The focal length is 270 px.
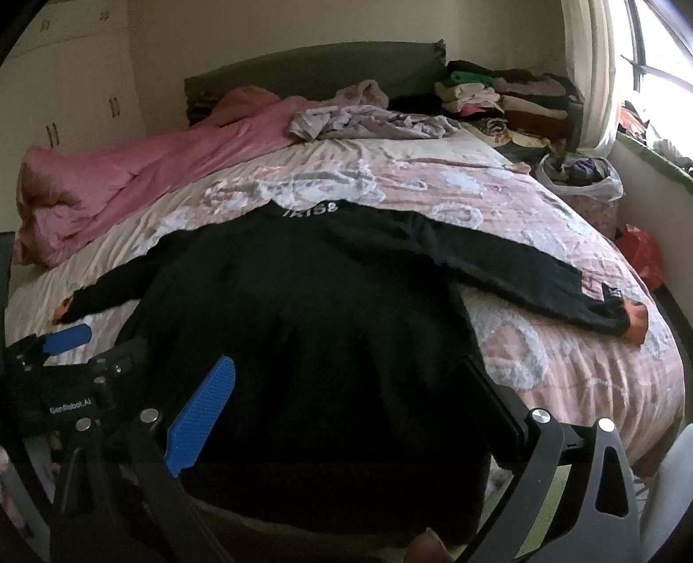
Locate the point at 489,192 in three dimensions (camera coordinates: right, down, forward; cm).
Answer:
(31.2, -19.3, 51.5)

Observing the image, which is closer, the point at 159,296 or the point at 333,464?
the point at 333,464

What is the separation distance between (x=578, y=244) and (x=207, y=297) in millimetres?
584

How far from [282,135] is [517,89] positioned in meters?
1.529

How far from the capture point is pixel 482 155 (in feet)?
2.538

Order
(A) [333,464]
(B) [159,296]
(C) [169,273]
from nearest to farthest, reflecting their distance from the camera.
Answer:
(A) [333,464] < (B) [159,296] < (C) [169,273]

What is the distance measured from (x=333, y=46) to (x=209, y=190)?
70.39 inches

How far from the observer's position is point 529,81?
1128mm

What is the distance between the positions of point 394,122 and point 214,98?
161.2 centimetres

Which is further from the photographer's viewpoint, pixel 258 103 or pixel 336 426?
pixel 258 103

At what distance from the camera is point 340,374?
228 mm

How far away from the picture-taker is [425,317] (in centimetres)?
26.5

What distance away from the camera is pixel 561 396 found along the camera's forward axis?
18.3cm

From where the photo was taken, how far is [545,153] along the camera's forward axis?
1.244 metres

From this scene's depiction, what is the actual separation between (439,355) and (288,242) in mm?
260

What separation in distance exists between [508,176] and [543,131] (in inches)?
49.04

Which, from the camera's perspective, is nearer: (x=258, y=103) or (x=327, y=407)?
(x=327, y=407)

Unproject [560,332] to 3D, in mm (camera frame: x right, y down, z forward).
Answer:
(238, 57, 232)

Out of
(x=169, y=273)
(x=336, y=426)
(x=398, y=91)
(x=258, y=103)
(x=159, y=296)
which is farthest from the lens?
(x=398, y=91)

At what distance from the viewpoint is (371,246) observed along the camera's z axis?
1.190 ft

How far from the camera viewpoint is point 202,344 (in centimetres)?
25.4

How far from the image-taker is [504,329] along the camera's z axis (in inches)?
9.68

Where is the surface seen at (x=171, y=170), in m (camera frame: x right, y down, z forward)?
(-0.644, -0.408, 0.791)
